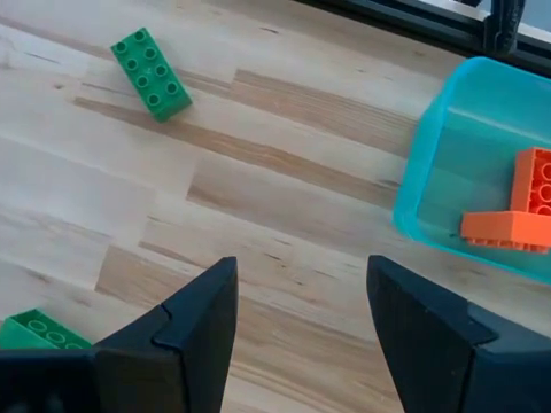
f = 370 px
### Does point (x=512, y=189) lie beyond 200mm of the camera? Yes or no?
yes

### Does point (x=153, y=240) lie beyond 200mm of the camera? Yes or no?
yes

### Does point (x=467, y=38) lie beyond 230mm of the camera? Yes or no?
yes

### Does point (x=519, y=64) lie beyond 700mm of the camera? Yes or no?
no

### Does point (x=409, y=23) lie beyond 700mm of the camera? Yes or no?
no

### Does point (x=71, y=156) lie beyond 200mm of the camera? Yes or no?
yes

### Camera distance of point (x=145, y=240)? Reply in plain English.
Point (x=145, y=240) has a depth from the camera of 291mm.

